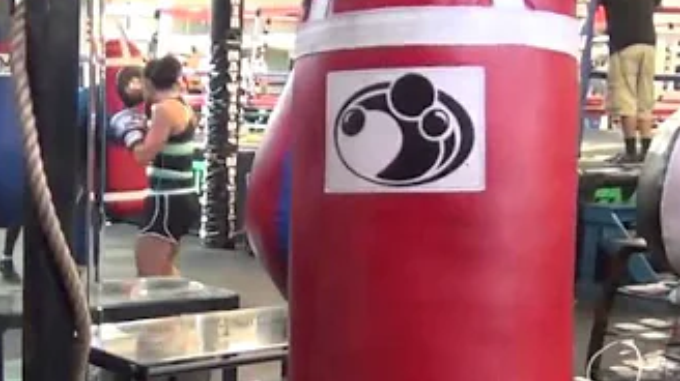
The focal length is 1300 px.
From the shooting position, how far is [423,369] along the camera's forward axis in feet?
4.55

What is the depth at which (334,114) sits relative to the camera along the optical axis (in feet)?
4.70

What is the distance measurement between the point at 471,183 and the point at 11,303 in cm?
291

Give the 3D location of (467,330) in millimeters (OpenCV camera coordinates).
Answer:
(135, 149, 1388)

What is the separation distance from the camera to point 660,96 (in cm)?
1087

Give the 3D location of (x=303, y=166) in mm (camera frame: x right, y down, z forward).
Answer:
(-42, -27, 1488)

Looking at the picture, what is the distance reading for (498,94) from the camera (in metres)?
1.39

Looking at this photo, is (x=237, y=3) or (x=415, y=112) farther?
(x=237, y=3)

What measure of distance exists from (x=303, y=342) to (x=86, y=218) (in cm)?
195

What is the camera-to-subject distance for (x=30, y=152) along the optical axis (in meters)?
2.15

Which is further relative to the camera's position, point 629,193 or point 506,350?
point 629,193

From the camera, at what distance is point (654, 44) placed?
27.4ft

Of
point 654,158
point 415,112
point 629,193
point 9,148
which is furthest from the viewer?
point 629,193

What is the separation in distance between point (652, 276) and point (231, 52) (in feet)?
10.8

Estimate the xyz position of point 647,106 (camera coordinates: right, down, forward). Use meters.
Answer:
(1.96, -0.53, 8.52)

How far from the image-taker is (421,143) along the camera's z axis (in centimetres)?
137

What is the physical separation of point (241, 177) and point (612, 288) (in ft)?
14.9

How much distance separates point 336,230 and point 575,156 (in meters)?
0.29

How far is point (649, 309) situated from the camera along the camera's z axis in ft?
26.3

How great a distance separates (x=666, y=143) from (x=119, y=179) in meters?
2.23

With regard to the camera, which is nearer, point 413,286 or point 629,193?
point 413,286

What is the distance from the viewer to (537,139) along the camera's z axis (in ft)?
4.67

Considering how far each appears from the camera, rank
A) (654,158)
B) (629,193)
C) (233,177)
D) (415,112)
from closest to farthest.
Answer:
(415,112) < (654,158) < (629,193) < (233,177)
